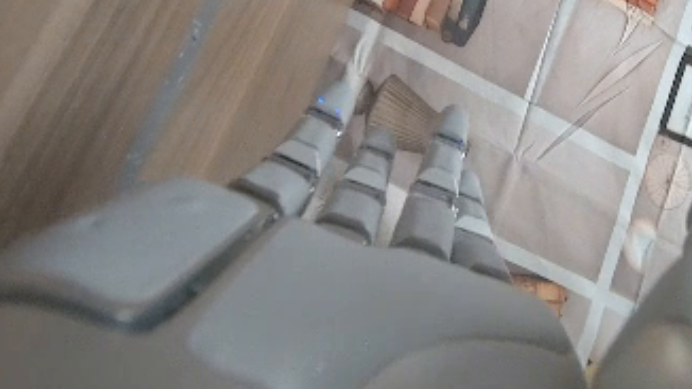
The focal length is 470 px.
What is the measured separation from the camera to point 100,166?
0.245 m

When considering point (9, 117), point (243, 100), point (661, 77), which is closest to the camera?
point (9, 117)

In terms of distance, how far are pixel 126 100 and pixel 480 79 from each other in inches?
15.07

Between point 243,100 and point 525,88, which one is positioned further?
point 525,88

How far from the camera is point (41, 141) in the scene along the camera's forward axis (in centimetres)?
20.5

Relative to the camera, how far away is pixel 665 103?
0.495 m

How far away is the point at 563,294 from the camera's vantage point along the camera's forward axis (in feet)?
1.677

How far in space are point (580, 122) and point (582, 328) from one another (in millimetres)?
222

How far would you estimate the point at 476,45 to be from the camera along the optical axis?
52.1 cm

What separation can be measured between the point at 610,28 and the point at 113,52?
1.691 ft

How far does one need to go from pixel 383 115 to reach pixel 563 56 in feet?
0.742

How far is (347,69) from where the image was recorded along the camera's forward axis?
531 mm

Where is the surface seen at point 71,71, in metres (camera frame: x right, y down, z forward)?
(-0.094, -0.043, 0.201)

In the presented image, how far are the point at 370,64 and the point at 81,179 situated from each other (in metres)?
0.347

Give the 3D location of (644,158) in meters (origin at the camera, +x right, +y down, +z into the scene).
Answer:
(0.357, -0.036, 0.499)

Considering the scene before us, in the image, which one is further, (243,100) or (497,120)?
(497,120)

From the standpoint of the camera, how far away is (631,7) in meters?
0.499

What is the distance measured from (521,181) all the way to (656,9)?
272 mm

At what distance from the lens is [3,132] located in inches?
7.41

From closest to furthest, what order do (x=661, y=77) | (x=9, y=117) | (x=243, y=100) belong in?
1. (x=9, y=117)
2. (x=243, y=100)
3. (x=661, y=77)

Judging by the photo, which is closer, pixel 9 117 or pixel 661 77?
pixel 9 117

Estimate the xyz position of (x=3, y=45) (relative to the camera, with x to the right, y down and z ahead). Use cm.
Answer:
(-9.8, -4.3, 17.2)

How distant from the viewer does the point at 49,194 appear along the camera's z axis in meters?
0.225
